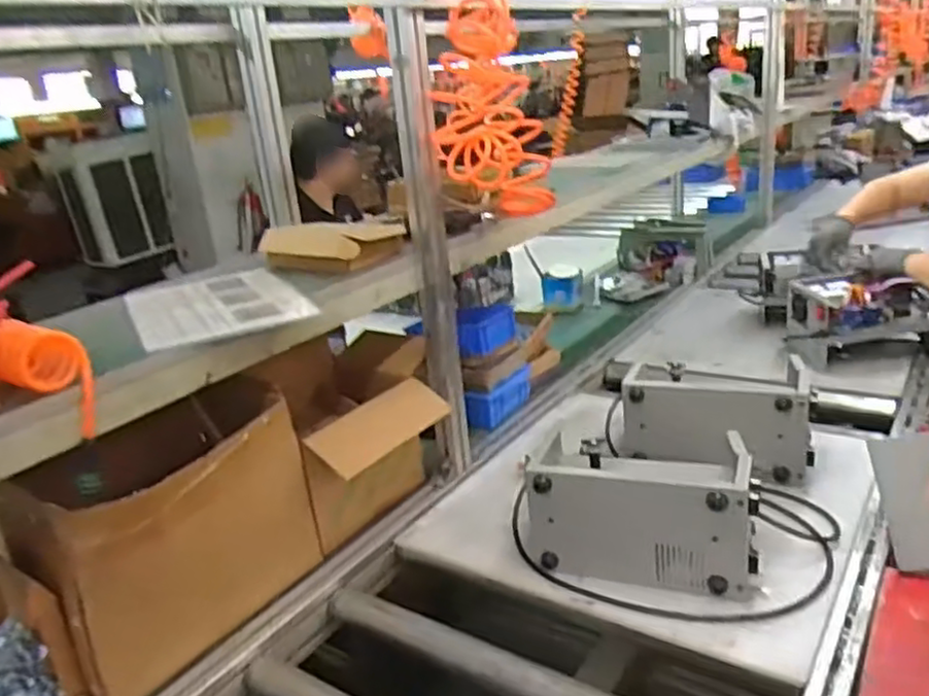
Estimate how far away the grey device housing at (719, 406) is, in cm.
118.0
